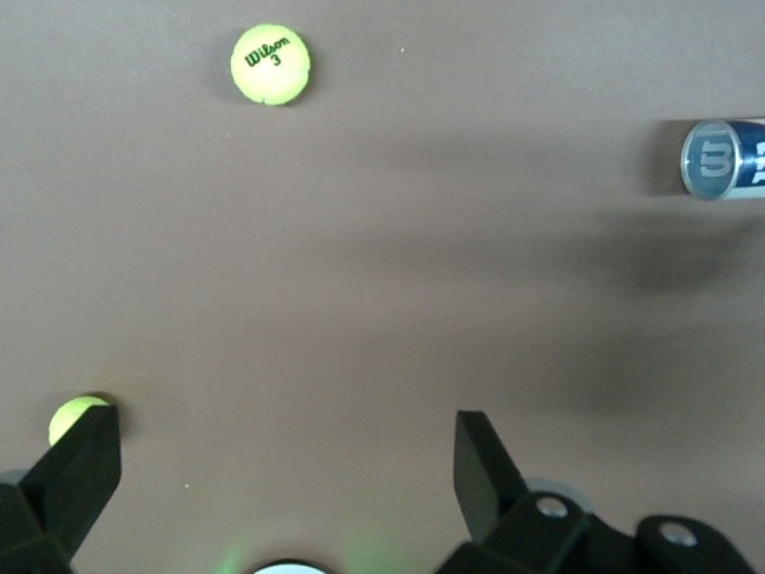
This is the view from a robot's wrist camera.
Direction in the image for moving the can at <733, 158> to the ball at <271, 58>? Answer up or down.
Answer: Up
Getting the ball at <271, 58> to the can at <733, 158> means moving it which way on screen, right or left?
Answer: Right
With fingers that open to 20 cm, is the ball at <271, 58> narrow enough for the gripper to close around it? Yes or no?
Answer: Yes
